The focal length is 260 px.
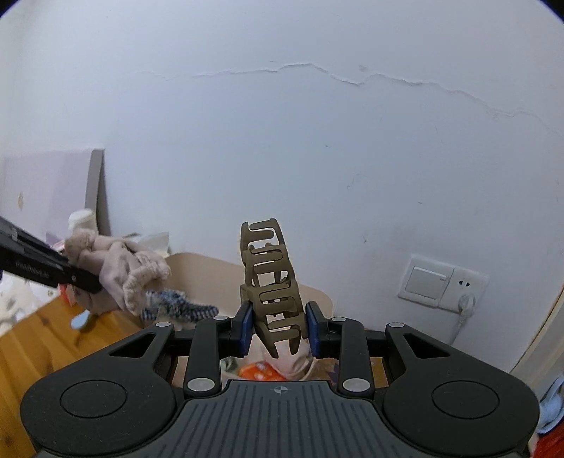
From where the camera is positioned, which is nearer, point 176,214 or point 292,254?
point 292,254

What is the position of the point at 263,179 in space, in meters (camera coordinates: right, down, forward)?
(-0.029, -0.126, 0.481)

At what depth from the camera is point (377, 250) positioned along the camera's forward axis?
0.454 metres

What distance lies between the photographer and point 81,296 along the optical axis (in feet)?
0.694

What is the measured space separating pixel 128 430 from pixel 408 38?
515 mm

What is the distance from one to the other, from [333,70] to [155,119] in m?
0.407

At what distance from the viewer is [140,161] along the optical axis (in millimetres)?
572

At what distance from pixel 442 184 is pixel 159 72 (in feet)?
2.057

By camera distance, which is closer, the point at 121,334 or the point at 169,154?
the point at 121,334

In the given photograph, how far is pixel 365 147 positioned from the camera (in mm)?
395

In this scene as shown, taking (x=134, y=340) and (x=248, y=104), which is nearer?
(x=134, y=340)

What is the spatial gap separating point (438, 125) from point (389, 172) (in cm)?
12.2

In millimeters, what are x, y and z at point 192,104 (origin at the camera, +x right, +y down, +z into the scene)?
(-179, -296, 469)

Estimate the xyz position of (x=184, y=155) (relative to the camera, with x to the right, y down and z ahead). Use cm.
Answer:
(-20.3, -19.9, 52.0)

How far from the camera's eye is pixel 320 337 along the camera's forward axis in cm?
10.0

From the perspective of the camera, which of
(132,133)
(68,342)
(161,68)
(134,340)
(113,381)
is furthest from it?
(132,133)

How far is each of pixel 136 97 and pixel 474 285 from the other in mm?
864

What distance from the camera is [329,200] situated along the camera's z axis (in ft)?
1.482

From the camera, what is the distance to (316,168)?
438mm

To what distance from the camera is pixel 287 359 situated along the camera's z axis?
1.106 ft

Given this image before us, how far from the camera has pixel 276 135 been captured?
439mm

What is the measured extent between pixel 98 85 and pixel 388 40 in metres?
0.769

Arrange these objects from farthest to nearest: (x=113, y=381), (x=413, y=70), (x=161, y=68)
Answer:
(x=161, y=68) → (x=413, y=70) → (x=113, y=381)
